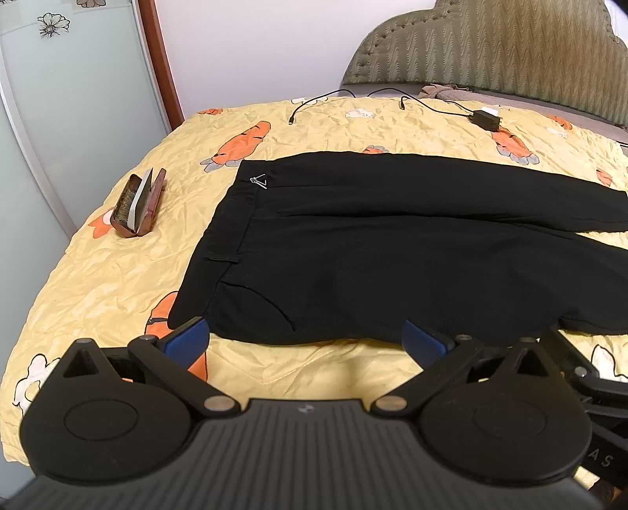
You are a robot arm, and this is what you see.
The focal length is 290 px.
- Could you check if the point at (x=324, y=146) is closer to the camera than 1000 millimetres?
- yes
- how far the point at (x=324, y=146) from the point at (x=106, y=337)
- 472 millimetres
- Please tell me the depth of the point at (x=278, y=132) as seen from the camera.
- 599 millimetres
- What's the range from the camera to the point at (x=141, y=90)?
- 929 millimetres
- Find out if the point at (x=260, y=285) is farther than 400 millimetres from the camera
- no
- Is the point at (x=417, y=20) nearer to the point the photo was taken from than the point at (x=92, y=305)?
- no
